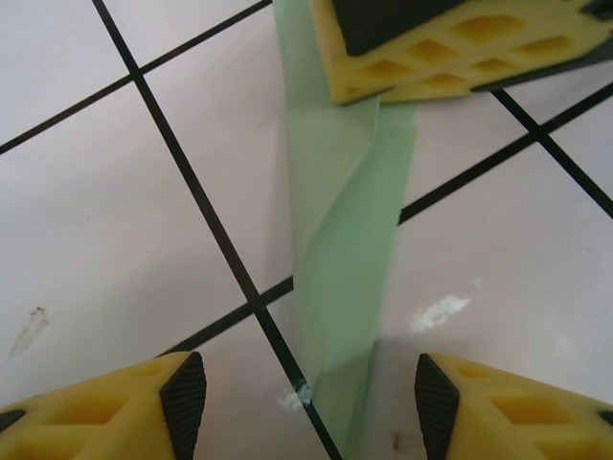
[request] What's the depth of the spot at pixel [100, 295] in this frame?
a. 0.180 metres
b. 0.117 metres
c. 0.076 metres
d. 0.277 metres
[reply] b
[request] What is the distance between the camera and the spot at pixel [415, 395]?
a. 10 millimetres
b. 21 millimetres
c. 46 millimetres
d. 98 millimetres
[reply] d
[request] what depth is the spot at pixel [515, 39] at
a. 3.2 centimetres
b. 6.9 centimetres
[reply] b
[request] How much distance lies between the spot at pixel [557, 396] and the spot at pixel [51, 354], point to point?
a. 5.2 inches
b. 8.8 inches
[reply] a
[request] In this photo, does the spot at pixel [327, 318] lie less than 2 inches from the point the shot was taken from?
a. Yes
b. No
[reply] b
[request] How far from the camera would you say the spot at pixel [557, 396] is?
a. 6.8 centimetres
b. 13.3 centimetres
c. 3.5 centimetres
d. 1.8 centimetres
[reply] a
